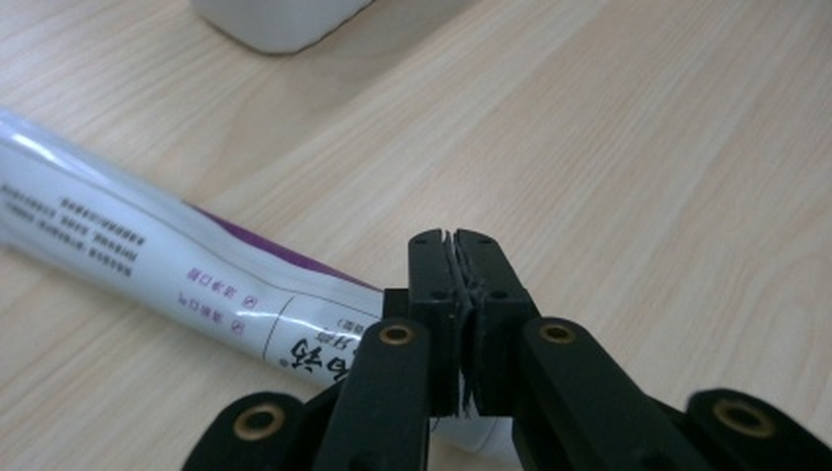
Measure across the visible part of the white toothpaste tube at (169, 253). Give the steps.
True size ≈ 3.2 cm
Edge pixels: (145, 304), (192, 207)
Size in pixels = sqrt((192 - 145)^2 + (304 - 207)^2) = 108 px
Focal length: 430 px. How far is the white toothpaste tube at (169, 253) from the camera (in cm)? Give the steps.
Distance from the camera = focal length * true size / size in pixels = 430 * 3.2 / 108 = 12.7 cm
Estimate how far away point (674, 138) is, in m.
0.174
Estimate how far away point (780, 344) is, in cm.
13.6
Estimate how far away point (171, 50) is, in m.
0.182
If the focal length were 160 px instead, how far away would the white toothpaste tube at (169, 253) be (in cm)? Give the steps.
Distance from the camera = focal length * true size / size in pixels = 160 * 3.2 / 108 = 4.7 cm
